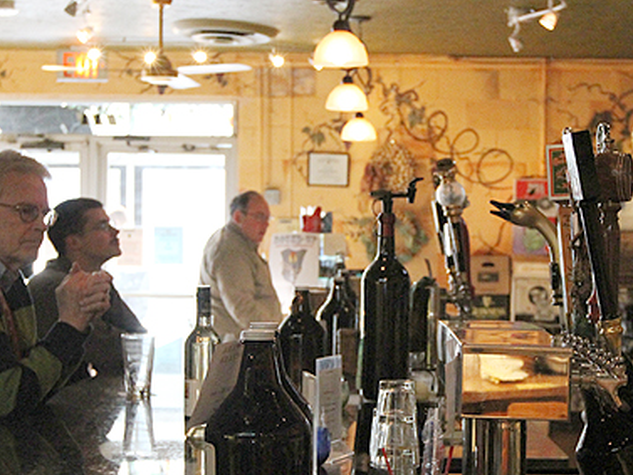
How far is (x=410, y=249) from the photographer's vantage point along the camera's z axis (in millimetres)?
8728

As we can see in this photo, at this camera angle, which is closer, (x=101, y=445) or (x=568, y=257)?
(x=568, y=257)

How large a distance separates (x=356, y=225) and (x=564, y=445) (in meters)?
4.17

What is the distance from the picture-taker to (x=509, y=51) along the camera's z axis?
27.8 ft

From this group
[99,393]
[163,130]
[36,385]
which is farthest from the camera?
[163,130]

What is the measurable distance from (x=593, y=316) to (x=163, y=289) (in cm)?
821

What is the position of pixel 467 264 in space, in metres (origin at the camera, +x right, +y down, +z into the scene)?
(0.35, 0.06, 2.31)

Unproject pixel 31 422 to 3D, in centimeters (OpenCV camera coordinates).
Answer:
(-66, 43, 237)

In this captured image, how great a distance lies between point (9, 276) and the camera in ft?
8.94

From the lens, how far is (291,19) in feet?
24.2

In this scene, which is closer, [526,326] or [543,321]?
[526,326]

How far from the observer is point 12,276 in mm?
2752

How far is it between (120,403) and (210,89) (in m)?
6.67

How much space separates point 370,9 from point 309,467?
607 cm

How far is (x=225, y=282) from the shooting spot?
579 centimetres

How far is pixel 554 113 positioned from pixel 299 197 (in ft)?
7.93

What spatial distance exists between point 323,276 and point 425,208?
2236 mm

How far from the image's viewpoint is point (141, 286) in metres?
9.32

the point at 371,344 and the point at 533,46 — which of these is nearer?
the point at 371,344

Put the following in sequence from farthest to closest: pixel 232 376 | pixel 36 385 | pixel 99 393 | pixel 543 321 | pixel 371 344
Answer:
1. pixel 543 321
2. pixel 99 393
3. pixel 36 385
4. pixel 371 344
5. pixel 232 376

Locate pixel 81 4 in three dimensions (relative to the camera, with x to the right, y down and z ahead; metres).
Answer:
(-1.61, -1.61, 6.99)

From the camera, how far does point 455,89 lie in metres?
8.83

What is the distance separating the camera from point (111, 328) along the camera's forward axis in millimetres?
3426
